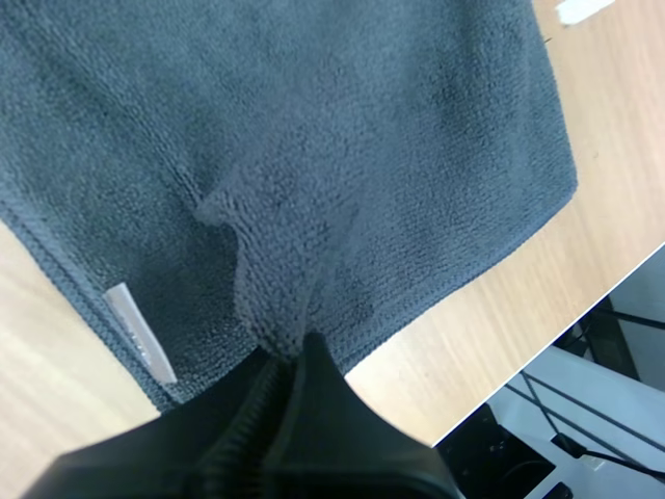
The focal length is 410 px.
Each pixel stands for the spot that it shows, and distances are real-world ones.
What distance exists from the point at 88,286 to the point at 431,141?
5.28 inches

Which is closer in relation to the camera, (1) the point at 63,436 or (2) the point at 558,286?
(1) the point at 63,436

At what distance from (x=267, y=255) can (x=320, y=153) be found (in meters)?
0.04

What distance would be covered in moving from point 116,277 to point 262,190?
5.4 centimetres

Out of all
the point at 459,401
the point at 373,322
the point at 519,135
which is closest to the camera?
the point at 373,322

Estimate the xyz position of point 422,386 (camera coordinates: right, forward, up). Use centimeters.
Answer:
(3.9, 19.3, -6.6)

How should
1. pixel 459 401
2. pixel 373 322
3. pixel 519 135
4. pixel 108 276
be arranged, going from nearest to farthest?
pixel 108 276 → pixel 373 322 → pixel 519 135 → pixel 459 401

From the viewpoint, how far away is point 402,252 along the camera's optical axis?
159mm

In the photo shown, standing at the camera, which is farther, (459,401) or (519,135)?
(459,401)

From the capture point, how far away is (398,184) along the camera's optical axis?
0.16 meters

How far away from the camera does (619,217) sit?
228mm

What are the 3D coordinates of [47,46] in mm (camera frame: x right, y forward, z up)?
(-87, 119, 60)

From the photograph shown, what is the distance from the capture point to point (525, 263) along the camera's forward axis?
206mm

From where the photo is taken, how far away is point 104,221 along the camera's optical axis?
0.13 m

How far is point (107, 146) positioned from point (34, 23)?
38 millimetres

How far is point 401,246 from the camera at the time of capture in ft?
0.52

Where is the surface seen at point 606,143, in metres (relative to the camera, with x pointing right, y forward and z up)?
(0.145, 0.217, 0.057)

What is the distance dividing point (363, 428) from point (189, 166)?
0.339ft

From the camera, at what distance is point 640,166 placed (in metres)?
0.23

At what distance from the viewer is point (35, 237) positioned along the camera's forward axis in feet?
0.40

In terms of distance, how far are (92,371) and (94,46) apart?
107 mm

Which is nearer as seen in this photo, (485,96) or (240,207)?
(240,207)

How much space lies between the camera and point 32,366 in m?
0.13
